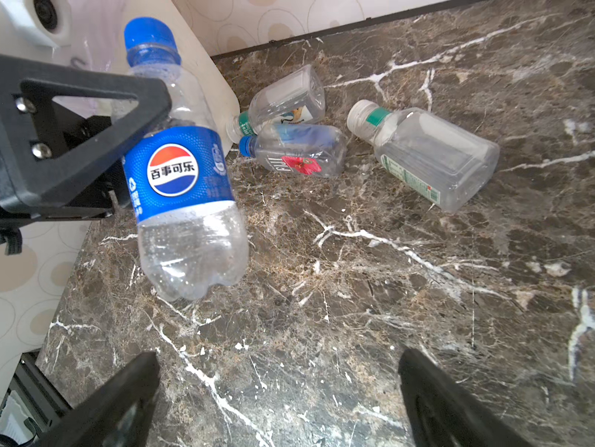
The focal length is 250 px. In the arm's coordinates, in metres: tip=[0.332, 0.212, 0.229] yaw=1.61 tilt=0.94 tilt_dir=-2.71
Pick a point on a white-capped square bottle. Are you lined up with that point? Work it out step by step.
White-capped square bottle: at (428, 155)
Spot straight below the gripper: (366, 337)
Gap right in the picture ≈ 0.087 m
Gap up in the picture ≈ 0.154 m
Picture right, in the arm's axes = (cos(yaw), sin(yaw)) = (cos(1.61), sin(1.61)) = (-0.039, 0.999)
Picture up, in the arm's axes = (-sin(yaw), cos(yaw)) = (-0.999, -0.039)
Move = gap right · picture right + gap up · picture up = 0.087 · (-0.039, 0.999) + 0.154 · (-0.999, -0.039) = (-0.157, 0.081) m
New position = tip + move = (0.332, 0.212) + (-0.157, 0.081) = (0.175, 0.293) m
Length of the move = √((-0.157)² + 0.081²) = 0.177 m
Lined up (within 0.02 m)? 0.177 ≥ 0.02, so no
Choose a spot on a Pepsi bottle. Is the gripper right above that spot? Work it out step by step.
Pepsi bottle: at (177, 174)
Spot straight below the gripper: (366, 337)
Gap right in the picture ≈ -0.053 m
Gap up in the picture ≈ 0.084 m
Picture right, in the arm's axes = (cos(yaw), sin(yaw)) = (cos(1.61), sin(1.61)) = (-0.039, 0.999)
Picture up, in the arm's axes = (-sin(yaw), cos(yaw)) = (-0.999, -0.039)
Move = gap right · picture right + gap up · picture up = -0.053 · (-0.039, 0.999) + 0.084 · (-0.999, -0.039) = (-0.082, -0.056) m
New position = tip + move = (0.332, 0.212) + (-0.082, -0.056) = (0.250, 0.156) m
Length of the move = √((-0.082)² + (-0.056)²) = 0.099 m
Lined up (within 0.02 m)? 0.099 ≥ 0.02, so no
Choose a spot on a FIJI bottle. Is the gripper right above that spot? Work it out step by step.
FIJI bottle: at (297, 153)
Spot straight below the gripper: (366, 337)
Gap right in the picture ≈ -0.049 m
Gap up in the picture ≈ 0.203 m
Picture right, in the arm's axes = (cos(yaw), sin(yaw)) = (cos(1.61), sin(1.61)) = (-0.039, 0.999)
Picture up, in the arm's axes = (-sin(yaw), cos(yaw)) = (-0.999, -0.039)
Move = gap right · picture right + gap up · picture up = -0.049 · (-0.039, 0.999) + 0.203 · (-0.999, -0.039) = (-0.201, -0.057) m
New position = tip + move = (0.332, 0.212) + (-0.201, -0.057) = (0.131, 0.155) m
Length of the move = √((-0.201)² + (-0.057)²) = 0.209 m
Lined up (within 0.02 m)? 0.209 ≥ 0.02, so no
